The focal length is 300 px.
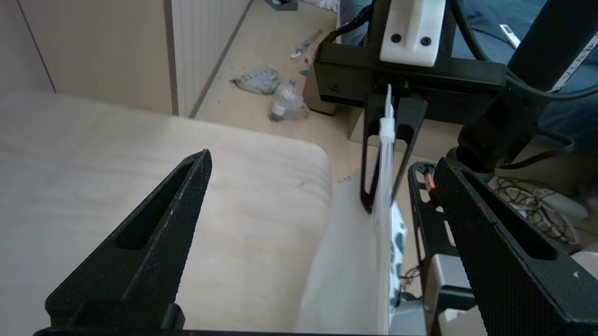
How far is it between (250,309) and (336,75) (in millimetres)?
175

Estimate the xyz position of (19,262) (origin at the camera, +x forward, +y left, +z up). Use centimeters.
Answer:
(21.2, 19.8, -6.5)

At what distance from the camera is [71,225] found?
239 millimetres

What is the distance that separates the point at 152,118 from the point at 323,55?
229 millimetres

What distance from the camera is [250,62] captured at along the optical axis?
176.1 cm

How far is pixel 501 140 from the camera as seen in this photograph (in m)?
0.438

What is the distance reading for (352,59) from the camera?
0.597 feet

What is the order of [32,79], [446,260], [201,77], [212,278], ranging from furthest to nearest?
[201,77] → [446,260] → [32,79] → [212,278]

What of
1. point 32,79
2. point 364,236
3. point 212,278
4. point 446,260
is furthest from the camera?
point 446,260

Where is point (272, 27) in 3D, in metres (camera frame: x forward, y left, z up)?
(2.105, 0.192, 0.992)

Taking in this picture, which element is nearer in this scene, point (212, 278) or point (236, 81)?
point (212, 278)

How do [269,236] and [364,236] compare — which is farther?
[269,236]

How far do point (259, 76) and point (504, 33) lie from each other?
1160 millimetres

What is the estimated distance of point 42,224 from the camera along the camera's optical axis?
234 millimetres

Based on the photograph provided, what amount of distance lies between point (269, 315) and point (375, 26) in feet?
0.694

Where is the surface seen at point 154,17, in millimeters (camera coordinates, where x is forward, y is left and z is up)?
(268, 129, 136)

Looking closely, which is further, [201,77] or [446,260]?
[201,77]

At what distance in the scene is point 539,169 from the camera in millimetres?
1452

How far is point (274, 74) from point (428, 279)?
1.462m

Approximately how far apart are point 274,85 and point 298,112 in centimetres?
26.4

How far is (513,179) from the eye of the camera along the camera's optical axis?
4.842 ft

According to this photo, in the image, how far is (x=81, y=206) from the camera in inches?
9.89

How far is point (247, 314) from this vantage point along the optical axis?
0.719 ft
